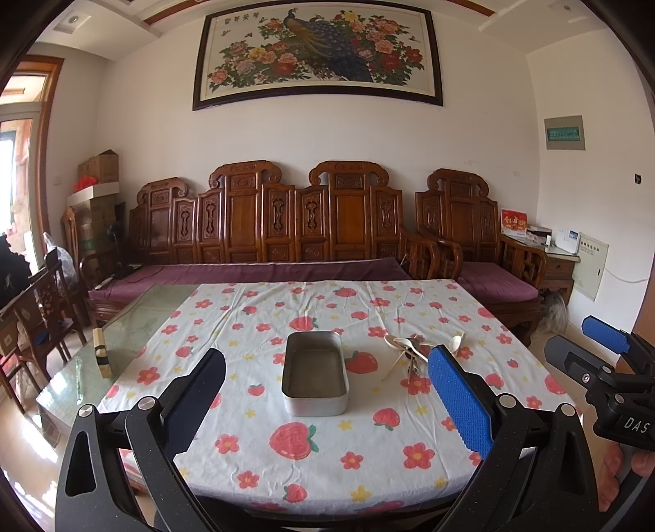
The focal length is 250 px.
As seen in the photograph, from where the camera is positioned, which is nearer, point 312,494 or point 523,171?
point 312,494

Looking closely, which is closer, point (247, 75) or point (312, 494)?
point (312, 494)

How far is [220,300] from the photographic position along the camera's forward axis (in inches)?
33.37

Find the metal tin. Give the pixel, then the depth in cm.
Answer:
(315,373), 52.3 cm

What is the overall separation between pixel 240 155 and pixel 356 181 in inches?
31.84

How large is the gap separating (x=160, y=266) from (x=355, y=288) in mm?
1453

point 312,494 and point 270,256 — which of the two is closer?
point 312,494

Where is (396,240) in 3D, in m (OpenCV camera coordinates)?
(0.450, -0.249, 1.591)

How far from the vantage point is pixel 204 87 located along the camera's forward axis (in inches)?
50.33

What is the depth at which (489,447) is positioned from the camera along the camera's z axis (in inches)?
2.06

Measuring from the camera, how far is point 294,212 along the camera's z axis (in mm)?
1569

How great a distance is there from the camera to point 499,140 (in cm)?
141.8

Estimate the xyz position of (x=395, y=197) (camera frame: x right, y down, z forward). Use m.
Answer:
(0.447, -0.530, 1.553)

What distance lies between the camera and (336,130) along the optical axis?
4.790 feet

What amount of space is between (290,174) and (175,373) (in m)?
1.42

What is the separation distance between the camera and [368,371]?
0.53 m

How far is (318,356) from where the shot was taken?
578 mm

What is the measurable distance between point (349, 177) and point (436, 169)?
63.5 centimetres
